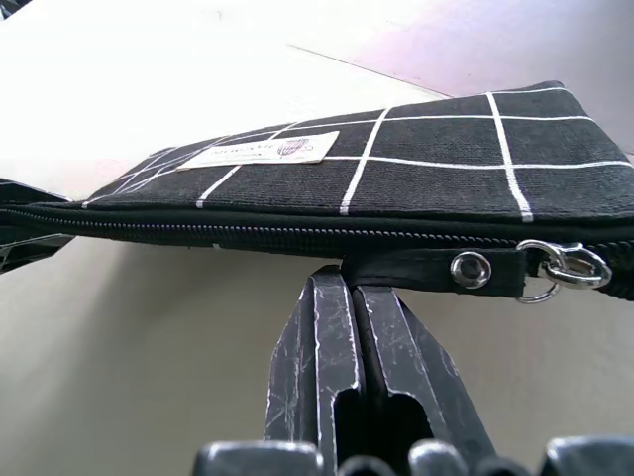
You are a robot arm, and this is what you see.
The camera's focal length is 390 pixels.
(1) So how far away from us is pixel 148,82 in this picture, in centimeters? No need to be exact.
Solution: 29
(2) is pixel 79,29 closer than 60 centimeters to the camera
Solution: yes
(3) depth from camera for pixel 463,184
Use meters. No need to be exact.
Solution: 0.10
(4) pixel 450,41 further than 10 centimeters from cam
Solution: yes
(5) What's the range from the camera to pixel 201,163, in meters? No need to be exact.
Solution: 0.15
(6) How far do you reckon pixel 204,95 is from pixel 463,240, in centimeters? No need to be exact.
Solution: 23
